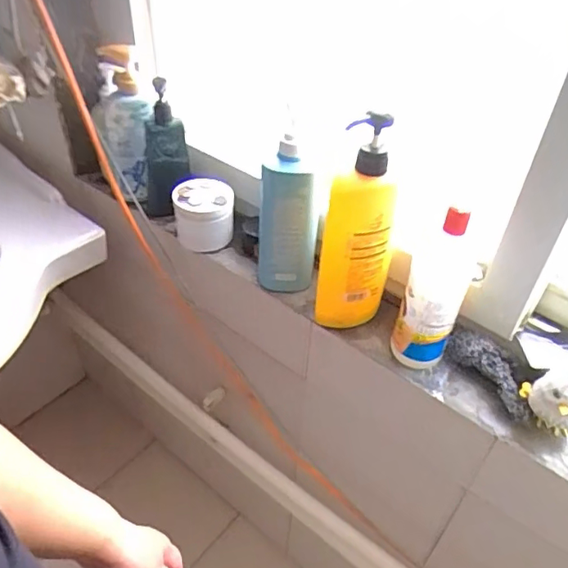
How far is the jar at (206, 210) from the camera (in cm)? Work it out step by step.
Edge pixels: (202, 177), (202, 253)
Real span ~ 11.1 cm
Span in pixels = 253 - 177 = 76 px
Focal length ~ 540 px
Distance = focal length * real span / span in pixels = 540 * 11.1 / 76 = 78.9 cm
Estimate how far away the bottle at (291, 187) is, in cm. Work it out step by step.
Edge pixels: (289, 104), (283, 293)
Real span ~ 23.4 cm
Span in pixels = sqrt((289 - 283)**2 + (293 - 104)**2) = 189 px
Distance = focal length * real span / span in pixels = 540 * 23.4 / 189 = 66.9 cm
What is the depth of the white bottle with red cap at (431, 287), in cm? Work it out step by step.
Edge pixels: (458, 207), (415, 369)
Real span ~ 17.9 cm
Span in pixels = sqrt((458 - 415)**2 + (369 - 207)**2) = 168 px
Distance = focal length * real span / span in pixels = 540 * 17.9 / 168 = 57.5 cm
